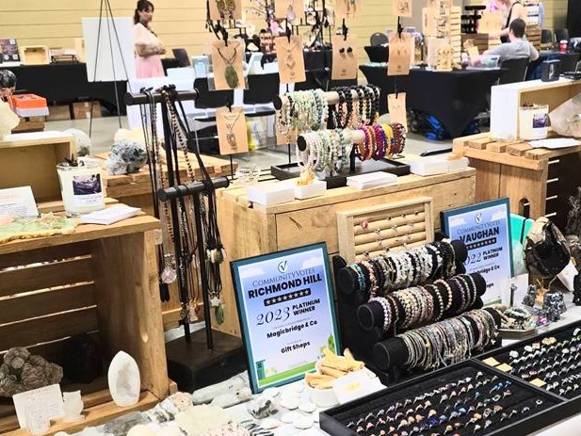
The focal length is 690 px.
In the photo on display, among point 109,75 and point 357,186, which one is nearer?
point 357,186

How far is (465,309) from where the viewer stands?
209cm

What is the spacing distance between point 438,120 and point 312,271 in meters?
5.56

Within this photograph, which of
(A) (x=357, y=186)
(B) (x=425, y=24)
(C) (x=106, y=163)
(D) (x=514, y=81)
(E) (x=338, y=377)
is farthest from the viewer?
(D) (x=514, y=81)

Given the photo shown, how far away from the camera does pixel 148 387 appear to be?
193cm

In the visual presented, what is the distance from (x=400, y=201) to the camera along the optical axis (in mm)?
2242

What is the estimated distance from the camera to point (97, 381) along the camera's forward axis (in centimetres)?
204

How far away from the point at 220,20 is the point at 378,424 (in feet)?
4.65

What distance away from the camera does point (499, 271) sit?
8.13 ft

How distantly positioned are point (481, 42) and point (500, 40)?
9.9 inches

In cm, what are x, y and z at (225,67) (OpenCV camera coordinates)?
(-22, -50, 231)

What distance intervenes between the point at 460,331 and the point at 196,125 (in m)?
5.36

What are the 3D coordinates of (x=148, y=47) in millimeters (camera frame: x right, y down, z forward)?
(-1449, -1737, 7023)

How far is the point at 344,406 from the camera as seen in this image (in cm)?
170

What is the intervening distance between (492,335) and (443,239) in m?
0.34

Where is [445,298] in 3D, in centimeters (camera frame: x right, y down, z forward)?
(46, 24, 202)

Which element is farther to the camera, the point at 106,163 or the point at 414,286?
the point at 106,163

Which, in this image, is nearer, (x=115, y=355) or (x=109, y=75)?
(x=115, y=355)

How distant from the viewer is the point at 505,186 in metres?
2.81

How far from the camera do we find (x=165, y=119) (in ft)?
6.39

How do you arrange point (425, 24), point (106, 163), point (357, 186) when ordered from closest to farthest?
1. point (357, 186)
2. point (106, 163)
3. point (425, 24)

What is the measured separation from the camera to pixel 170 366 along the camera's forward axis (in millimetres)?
2013

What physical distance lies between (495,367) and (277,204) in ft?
2.52
